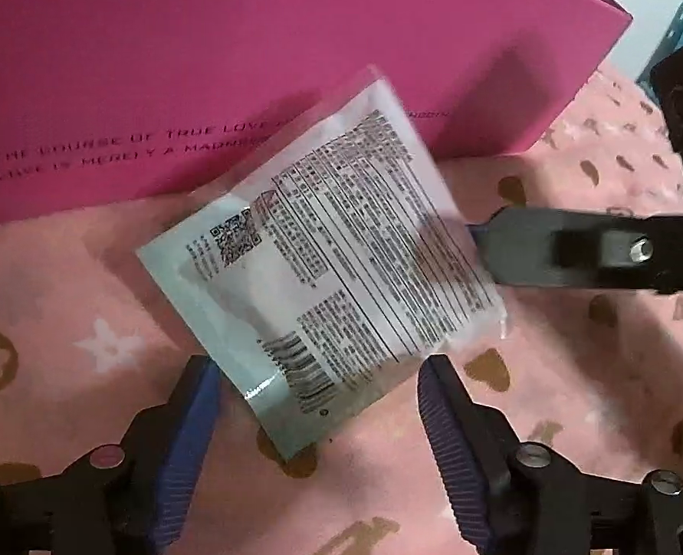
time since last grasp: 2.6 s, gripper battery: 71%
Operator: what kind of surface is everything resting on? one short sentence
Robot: it's all on a soft pink fabric with gold-brown and white shapes printed on it.
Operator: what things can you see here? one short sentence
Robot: there's a white printed packet, a bright pink box-like object with dark lettering, and black gripper parts, all over a patterned pink cloth.
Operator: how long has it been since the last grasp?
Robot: 2.6 seconds
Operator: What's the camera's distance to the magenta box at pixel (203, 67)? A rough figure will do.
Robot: 114 millimeters
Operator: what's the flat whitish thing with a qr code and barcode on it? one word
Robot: packet
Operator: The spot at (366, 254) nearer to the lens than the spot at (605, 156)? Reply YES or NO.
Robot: YES
